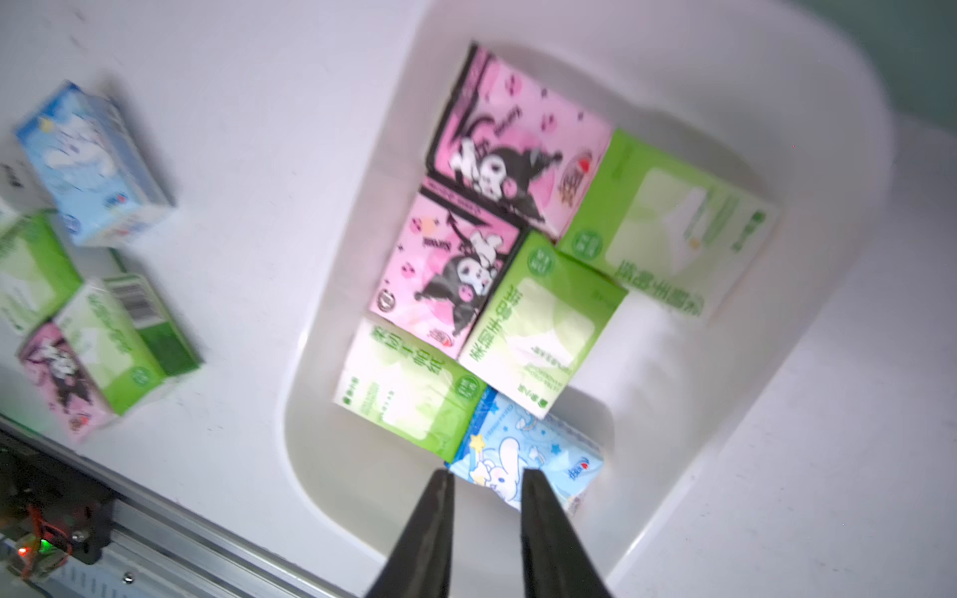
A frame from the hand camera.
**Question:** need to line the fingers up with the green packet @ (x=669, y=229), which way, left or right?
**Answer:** Going by the photo, right.

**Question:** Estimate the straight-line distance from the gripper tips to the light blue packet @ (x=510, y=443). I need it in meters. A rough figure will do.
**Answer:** The fingertips are 0.08 m from the light blue packet @ (x=510, y=443).

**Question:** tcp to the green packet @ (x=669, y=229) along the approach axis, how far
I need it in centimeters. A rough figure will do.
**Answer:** Roughly 7 cm.

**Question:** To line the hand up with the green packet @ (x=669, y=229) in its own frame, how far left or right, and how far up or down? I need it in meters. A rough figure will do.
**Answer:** The sideways and vertical offset from the gripper's axis to the green packet @ (x=669, y=229) is 0.07 m right and 0.05 m up.

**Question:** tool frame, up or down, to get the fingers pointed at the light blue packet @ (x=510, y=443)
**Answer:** For pointing at the light blue packet @ (x=510, y=443), the required vertical shift in the gripper's frame is down.

